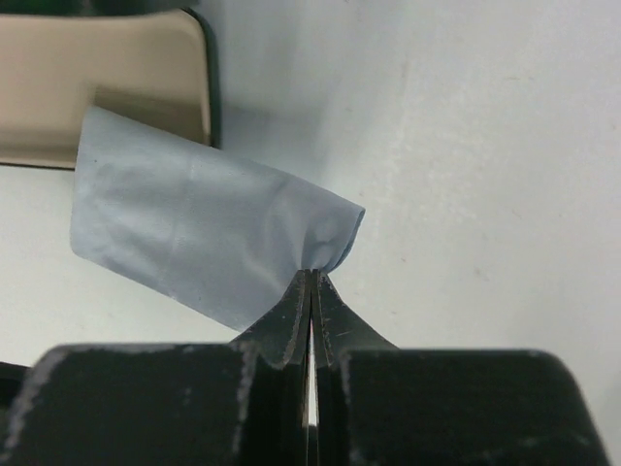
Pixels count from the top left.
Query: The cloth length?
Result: 0.097 meters
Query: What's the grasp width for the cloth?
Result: 0.066 meters
